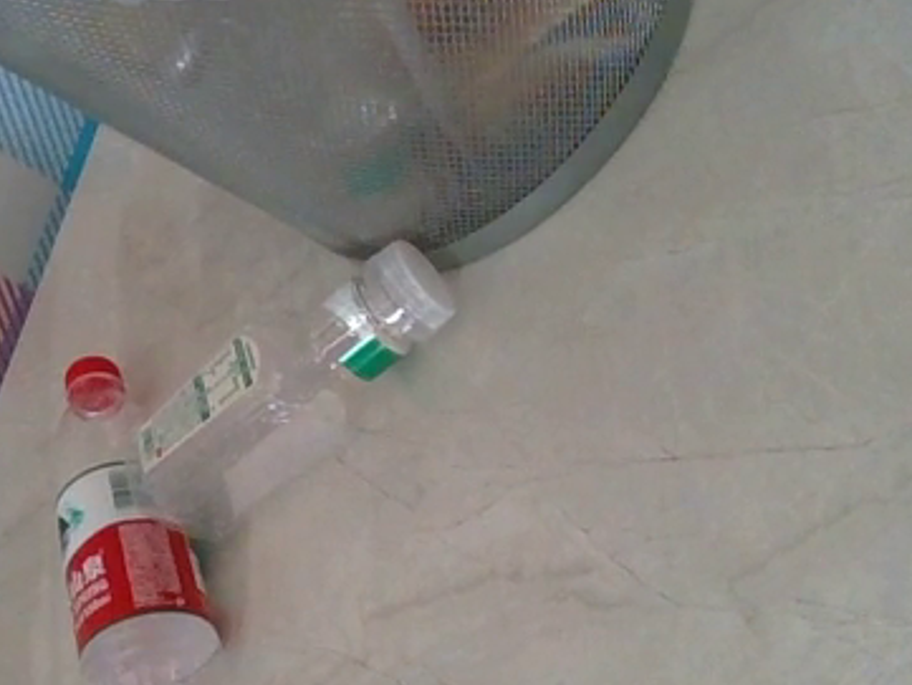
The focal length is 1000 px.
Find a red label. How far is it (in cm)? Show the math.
Location: (130, 569)
Endpoints: (69, 593), (194, 560)
Apparent span = sqrt((194 - 69)^2 + (593 - 560)^2) = 129 px
Physical span ≈ 5.8 cm
Distance from the camera = focal length * physical span / apparent span = 1000 * 5.8 / 129 = 45.0 cm
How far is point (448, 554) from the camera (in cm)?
39.2
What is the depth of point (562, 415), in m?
0.37
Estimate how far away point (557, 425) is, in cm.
37.4
